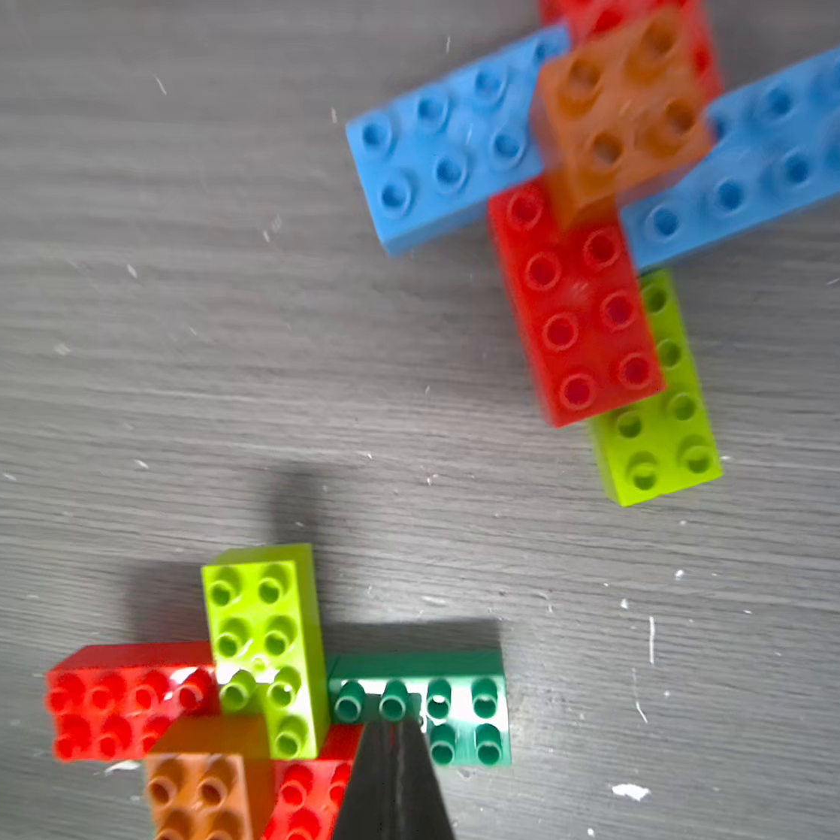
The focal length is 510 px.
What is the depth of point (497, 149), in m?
0.140
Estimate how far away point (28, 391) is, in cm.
21.2
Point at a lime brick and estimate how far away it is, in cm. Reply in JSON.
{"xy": [652, 439], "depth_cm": 15.9}
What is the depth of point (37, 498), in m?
0.217
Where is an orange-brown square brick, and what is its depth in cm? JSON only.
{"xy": [206, 765], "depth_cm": 14.7}
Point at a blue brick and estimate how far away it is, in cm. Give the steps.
Position in the image: (442, 148)
Endpoints: (446, 77), (500, 191)
Span in pixels = √((500 − 446)² + (191 − 77)²) = 126 px
Real span ≈ 3.4 cm
Depth = focal length × real span ÷ span in pixels = 510 × 3.4 ÷ 126 = 13.8 cm
